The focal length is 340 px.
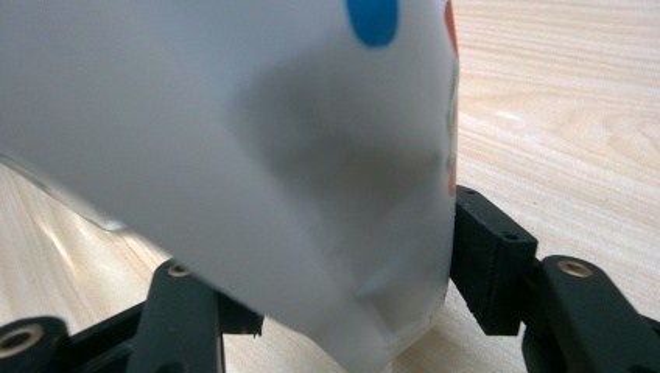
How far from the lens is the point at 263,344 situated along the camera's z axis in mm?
126

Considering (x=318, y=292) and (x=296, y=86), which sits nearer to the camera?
(x=296, y=86)

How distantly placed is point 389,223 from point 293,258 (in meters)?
0.022

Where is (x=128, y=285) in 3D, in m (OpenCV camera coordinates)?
(-0.094, 0.046, 0.156)

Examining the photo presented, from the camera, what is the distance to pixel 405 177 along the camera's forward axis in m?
0.067

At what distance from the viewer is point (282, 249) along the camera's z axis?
0.195ft

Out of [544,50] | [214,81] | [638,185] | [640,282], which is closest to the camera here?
[214,81]

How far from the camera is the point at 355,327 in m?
0.079

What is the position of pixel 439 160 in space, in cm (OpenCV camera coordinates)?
(2.3, -0.5, 7.2)

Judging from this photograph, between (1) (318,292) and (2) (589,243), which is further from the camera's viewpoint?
(2) (589,243)

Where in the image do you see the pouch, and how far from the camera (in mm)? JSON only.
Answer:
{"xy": [257, 132], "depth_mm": 48}

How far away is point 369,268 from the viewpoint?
0.238ft

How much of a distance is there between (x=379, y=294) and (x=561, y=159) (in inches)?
4.64

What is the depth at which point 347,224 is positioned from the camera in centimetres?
6.4

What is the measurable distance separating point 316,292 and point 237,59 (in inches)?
1.84

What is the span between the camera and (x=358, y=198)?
0.206ft

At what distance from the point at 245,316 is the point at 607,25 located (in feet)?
0.809

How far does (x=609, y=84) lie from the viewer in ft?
0.543
